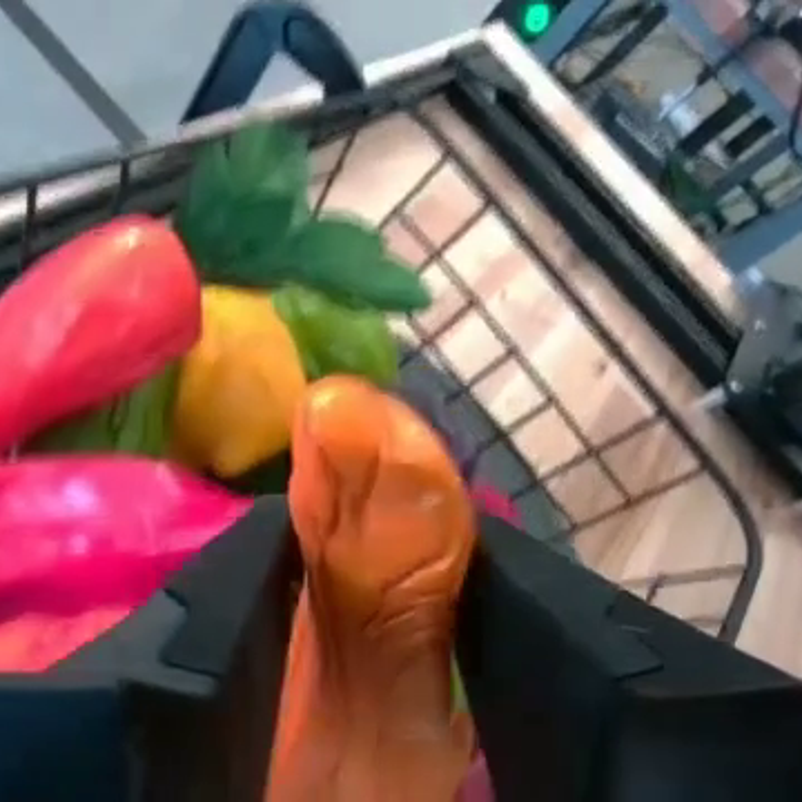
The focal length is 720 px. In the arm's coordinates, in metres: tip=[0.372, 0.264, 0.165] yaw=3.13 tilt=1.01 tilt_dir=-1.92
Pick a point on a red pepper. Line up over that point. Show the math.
Red pepper: pixel (92, 321)
Going straight down, the gripper lands at: (101, 715)
Offset right in the image ≈ -0.041 m
Offset up in the image ≈ 0.070 m
Image right, in the arm's axes = (cos(yaw), sin(yaw)) = (cos(3.13), sin(3.13)) = (-1.000, 0.012)
Image up, in the arm's axes = (-sin(yaw), cos(yaw)) = (-0.012, -1.000)
Move = offset right · image right + offset up · image up = -0.041 · (-1.000, 0.012) + 0.070 · (-0.012, -1.000) = (0.040, -0.070) m
Goal = tip + move = (0.372, 0.264) + (0.040, -0.070) = (0.412, 0.194) m
Distance to move = √(0.040² + (-0.070)²) = 0.081 m
Lined up before the move (within 0.02 m)? 0.081 ≥ 0.02, so no
